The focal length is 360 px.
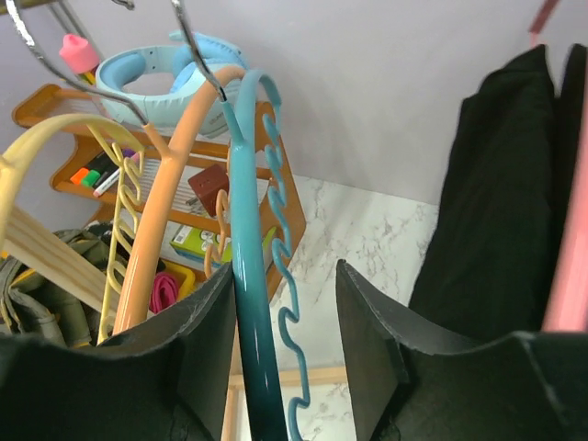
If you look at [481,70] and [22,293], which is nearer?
[22,293]

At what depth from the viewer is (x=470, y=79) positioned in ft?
1.605

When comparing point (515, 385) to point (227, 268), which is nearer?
point (515, 385)

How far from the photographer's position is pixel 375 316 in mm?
89

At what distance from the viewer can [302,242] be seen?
2.358ft

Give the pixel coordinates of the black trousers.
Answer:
(496, 184)

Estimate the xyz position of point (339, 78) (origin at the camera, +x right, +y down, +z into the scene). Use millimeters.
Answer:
(77, -232, 583)

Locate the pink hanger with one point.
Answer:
(562,276)

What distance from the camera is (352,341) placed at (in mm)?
112

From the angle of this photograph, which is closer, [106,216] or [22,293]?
[22,293]

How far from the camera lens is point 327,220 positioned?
0.738 metres

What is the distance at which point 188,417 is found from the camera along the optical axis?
3.00 inches

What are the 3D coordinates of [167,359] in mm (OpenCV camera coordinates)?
(-22, 25, 64)

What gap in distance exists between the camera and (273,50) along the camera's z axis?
1.961 ft

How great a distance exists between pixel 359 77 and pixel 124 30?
1.632ft

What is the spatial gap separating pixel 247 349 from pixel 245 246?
0.122ft

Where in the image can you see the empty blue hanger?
(250,303)

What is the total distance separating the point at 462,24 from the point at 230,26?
1.183 feet

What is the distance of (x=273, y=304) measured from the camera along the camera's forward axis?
0.648 m

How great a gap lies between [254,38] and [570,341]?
651mm
